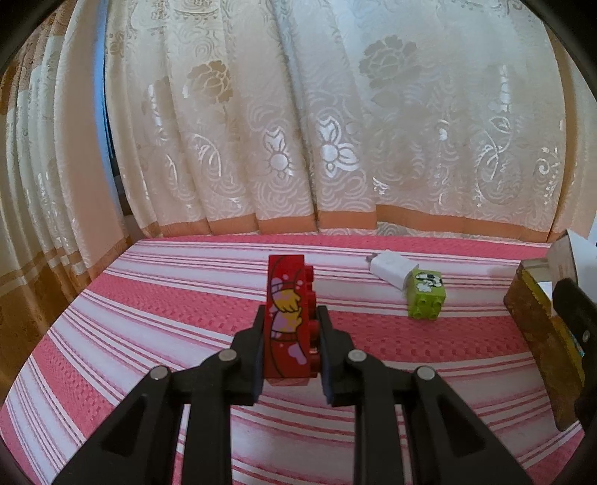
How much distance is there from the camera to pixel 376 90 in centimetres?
24.0

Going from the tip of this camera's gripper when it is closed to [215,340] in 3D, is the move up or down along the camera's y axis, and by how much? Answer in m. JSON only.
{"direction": "down", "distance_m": 0.046}

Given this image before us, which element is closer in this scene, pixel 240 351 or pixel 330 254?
pixel 240 351

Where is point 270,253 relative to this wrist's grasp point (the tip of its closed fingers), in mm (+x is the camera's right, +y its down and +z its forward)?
(-30, -37, 191)

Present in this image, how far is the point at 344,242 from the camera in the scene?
325mm

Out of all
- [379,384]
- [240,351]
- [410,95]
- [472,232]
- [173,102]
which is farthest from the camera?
[472,232]

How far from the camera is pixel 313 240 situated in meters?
0.338

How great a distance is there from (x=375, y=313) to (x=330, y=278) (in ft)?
0.235

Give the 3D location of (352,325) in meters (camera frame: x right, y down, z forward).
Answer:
(0.056, 0.065, 0.199)

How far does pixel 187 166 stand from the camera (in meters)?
0.326

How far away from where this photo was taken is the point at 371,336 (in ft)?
0.606

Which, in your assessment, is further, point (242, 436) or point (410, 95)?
point (410, 95)

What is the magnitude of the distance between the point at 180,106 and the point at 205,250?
238 mm

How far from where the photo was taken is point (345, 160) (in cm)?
27.1

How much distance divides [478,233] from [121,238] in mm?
696

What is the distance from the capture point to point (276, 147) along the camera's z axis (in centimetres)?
28.1

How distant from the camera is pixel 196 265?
1.038 ft

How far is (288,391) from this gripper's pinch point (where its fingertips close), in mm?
70

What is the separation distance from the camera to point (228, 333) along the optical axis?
204 millimetres

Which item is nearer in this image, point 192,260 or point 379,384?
point 379,384

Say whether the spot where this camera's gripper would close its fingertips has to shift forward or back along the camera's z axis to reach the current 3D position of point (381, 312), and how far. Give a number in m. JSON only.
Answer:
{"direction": "forward", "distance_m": 0.076}

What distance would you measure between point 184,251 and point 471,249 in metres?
0.467

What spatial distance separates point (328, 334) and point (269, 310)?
2.8 centimetres

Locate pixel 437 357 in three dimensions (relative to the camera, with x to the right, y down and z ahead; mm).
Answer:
(123, 87, 151)

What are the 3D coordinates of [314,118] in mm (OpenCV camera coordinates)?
(28, -166, 241)

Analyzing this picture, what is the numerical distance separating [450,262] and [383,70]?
0.916 ft

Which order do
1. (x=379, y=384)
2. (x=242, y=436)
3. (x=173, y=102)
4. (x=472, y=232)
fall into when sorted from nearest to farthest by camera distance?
(x=379, y=384) → (x=242, y=436) → (x=173, y=102) → (x=472, y=232)
